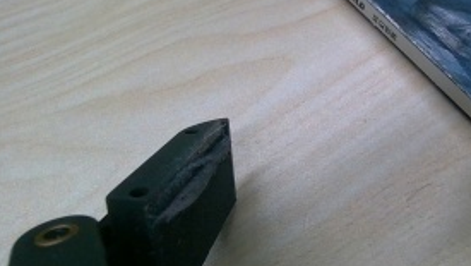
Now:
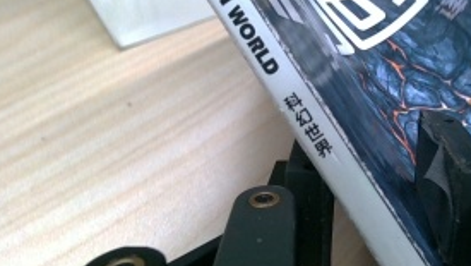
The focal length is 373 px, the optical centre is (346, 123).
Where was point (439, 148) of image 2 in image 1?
on the gripper
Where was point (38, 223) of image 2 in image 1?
out of view
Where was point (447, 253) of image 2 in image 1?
on the gripper
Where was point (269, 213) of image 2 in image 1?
on the gripper
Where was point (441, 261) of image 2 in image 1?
on the gripper
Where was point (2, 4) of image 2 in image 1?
out of view
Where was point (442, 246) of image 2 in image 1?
on the gripper
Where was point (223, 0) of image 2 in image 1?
out of view
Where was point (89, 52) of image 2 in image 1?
out of view
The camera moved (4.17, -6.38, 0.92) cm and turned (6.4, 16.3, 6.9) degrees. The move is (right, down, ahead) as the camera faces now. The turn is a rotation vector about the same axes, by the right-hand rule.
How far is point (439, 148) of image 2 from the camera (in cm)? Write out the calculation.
Match in image 1: it moves with the camera, so can't triangulate
Depth by eye ≈ 8.9 cm
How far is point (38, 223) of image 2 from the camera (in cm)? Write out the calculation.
Match in image 1: out of view, so can't triangulate
Depth by eye ≈ 12.3 cm
